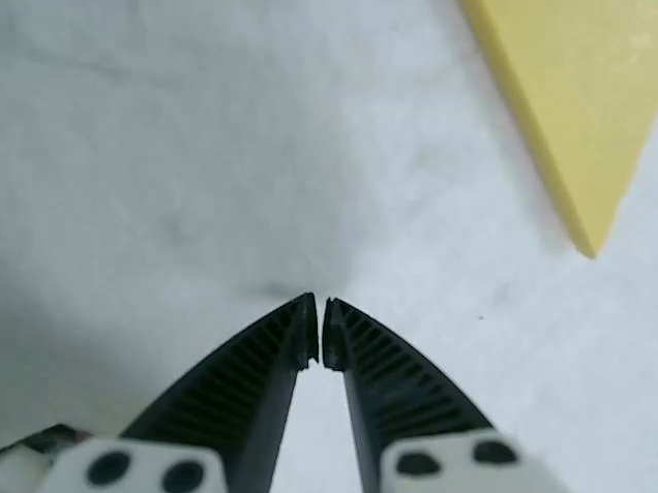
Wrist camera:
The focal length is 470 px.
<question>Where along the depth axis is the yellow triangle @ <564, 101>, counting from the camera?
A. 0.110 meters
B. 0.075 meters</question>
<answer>A</answer>
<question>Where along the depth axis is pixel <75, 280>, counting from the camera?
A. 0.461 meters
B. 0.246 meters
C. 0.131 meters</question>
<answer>C</answer>
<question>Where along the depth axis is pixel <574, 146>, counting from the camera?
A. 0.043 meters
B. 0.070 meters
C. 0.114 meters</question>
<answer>C</answer>
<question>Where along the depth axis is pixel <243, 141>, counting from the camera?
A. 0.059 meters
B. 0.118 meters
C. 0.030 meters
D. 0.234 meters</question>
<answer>B</answer>
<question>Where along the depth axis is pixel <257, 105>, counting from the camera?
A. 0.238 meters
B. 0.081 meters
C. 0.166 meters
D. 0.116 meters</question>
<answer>D</answer>
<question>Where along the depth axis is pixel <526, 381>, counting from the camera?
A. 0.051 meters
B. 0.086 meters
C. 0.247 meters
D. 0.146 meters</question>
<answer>D</answer>
